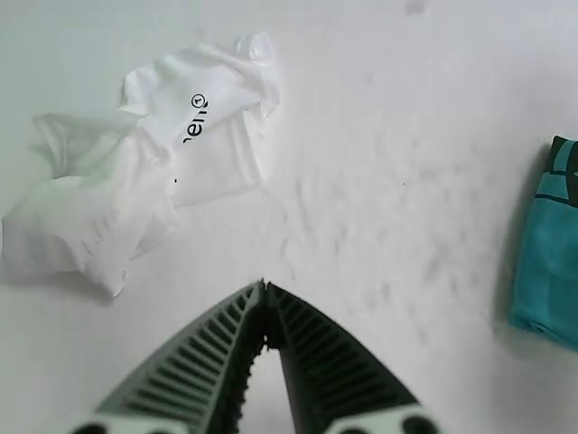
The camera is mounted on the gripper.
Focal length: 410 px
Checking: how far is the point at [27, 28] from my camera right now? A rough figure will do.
~41 cm.

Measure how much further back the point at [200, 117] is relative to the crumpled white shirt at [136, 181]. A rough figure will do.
~5 cm.

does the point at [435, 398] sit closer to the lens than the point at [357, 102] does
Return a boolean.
True

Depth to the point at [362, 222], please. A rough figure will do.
~31 cm.

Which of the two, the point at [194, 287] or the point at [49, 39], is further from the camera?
The point at [49, 39].

